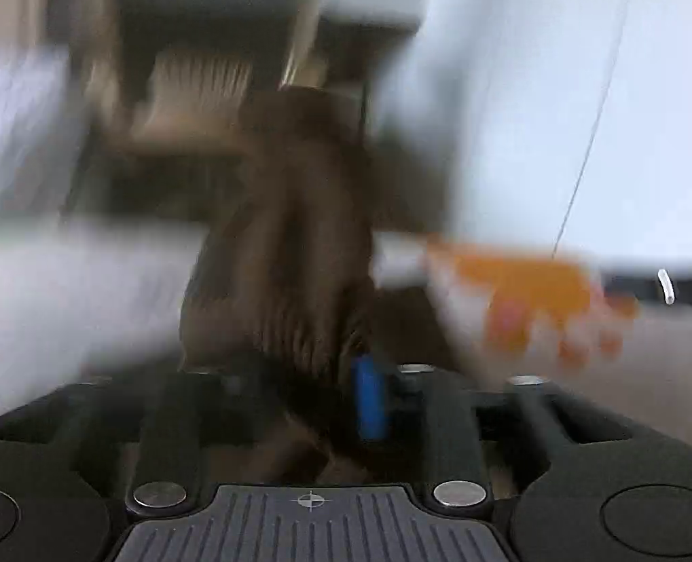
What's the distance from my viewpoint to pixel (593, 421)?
8.2 cm
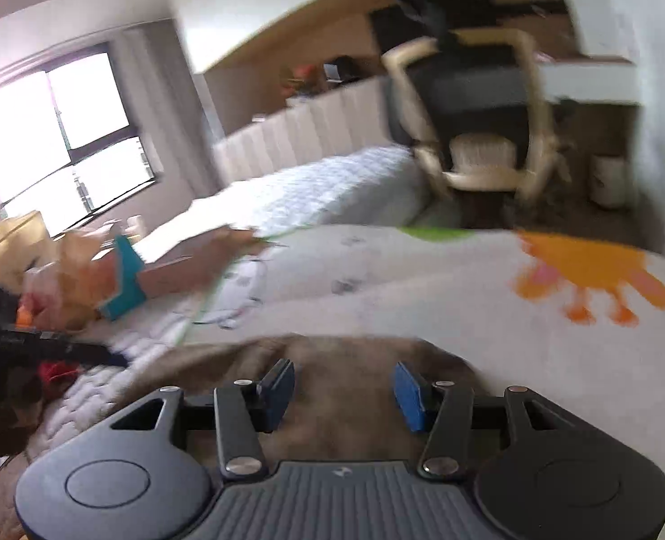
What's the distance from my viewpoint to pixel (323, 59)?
192.9 cm
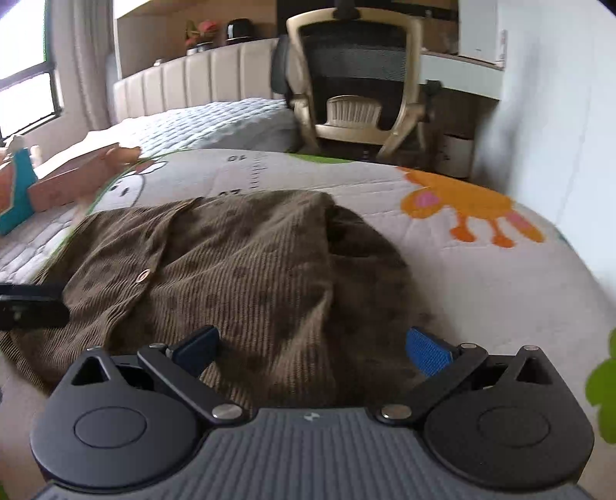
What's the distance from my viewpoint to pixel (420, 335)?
11.5 cm
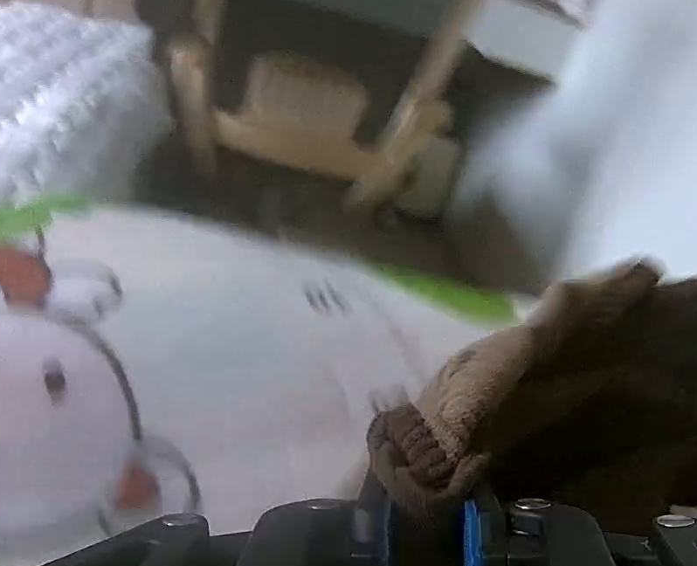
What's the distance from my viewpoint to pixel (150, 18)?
95.0 cm
